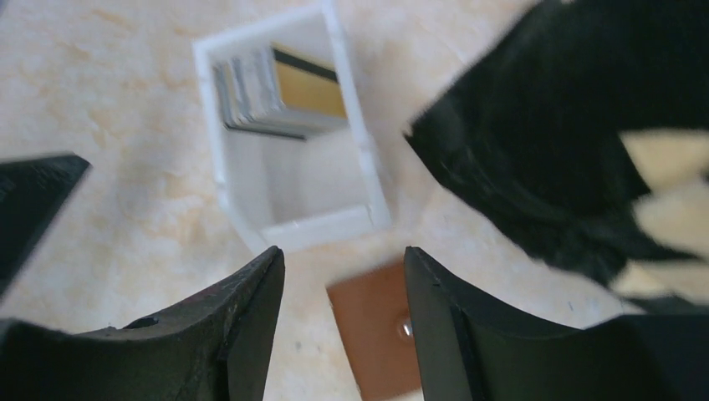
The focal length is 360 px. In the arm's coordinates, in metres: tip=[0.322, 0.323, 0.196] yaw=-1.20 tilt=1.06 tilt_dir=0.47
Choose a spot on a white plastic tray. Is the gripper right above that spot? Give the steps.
White plastic tray: pixel (298, 188)
Going straight down, the gripper lands at: (384, 261)
Offset right in the image ≈ -0.080 m
Offset up in the image ≈ 0.068 m
Image right, in the arm's axes = (cos(yaw), sin(yaw)) = (cos(-1.20), sin(-1.20)) = (0.362, -0.932)
Image up, in the arm's axes = (-sin(yaw), cos(yaw)) = (0.932, 0.362)
Move = offset right × image right + offset up × image up = -0.080 × (0.362, -0.932) + 0.068 × (0.932, 0.362) = (0.034, 0.099) m
Target = tip + move = (0.322, 0.323) + (0.034, 0.099) = (0.356, 0.422) m
Distance to move = √(0.034² + 0.099²) = 0.105 m
Lined up (within 0.02 m)? 0.105 ≥ 0.02, so no
